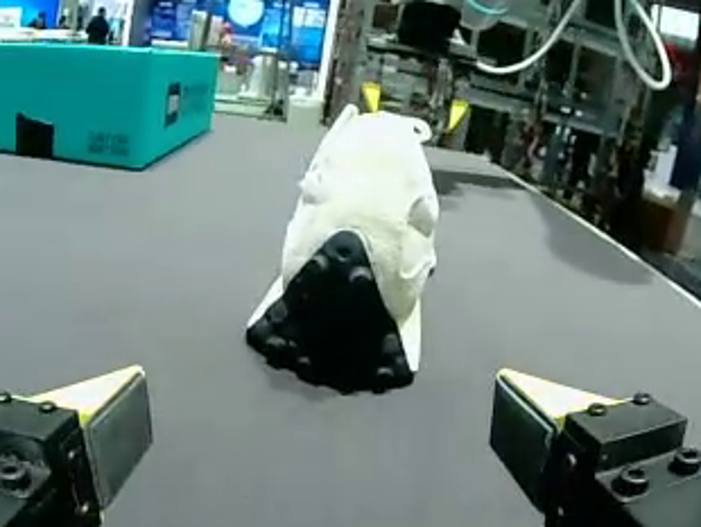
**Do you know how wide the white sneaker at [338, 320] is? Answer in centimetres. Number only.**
7.4

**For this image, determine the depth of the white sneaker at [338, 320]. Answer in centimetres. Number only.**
21.8

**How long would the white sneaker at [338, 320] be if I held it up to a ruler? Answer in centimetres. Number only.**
13.5

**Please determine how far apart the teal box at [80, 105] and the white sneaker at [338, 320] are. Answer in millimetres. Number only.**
445

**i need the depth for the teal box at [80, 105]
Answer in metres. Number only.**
0.491

